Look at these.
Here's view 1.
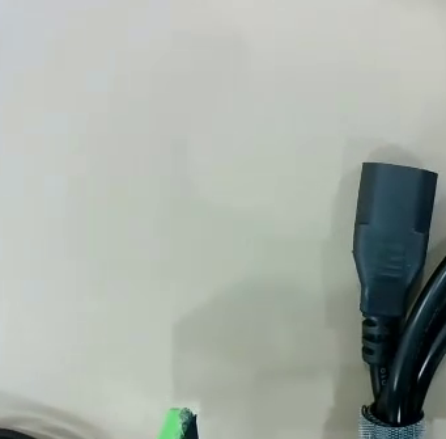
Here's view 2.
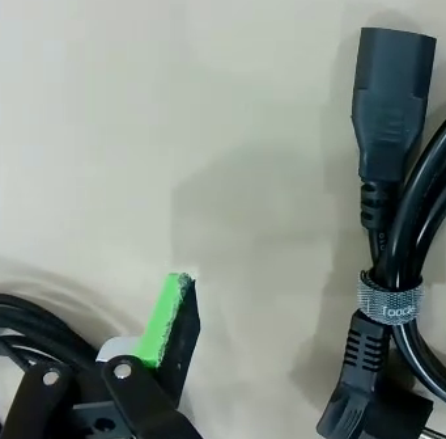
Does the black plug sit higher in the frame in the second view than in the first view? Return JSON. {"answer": "yes"}
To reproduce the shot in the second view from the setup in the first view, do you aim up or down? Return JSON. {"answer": "down"}
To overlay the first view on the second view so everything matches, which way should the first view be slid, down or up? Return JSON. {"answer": "up"}
